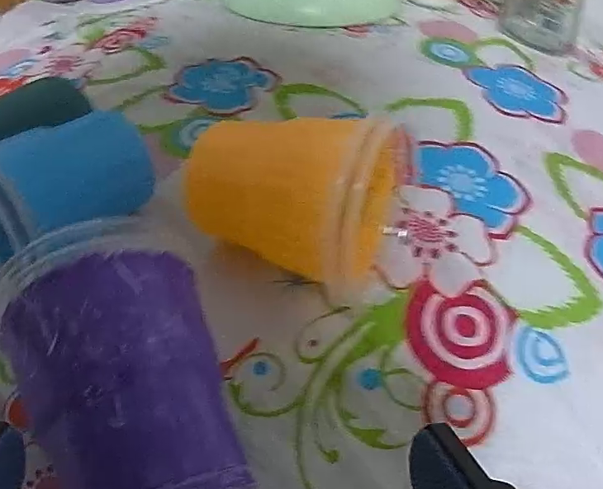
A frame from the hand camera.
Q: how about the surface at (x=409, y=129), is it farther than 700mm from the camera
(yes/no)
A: no
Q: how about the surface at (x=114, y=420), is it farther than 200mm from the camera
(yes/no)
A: no
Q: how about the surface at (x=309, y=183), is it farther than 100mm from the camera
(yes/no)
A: yes
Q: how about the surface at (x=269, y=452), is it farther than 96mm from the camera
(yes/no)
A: yes
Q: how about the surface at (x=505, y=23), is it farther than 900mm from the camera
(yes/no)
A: no
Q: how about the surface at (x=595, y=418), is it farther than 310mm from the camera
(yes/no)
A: no
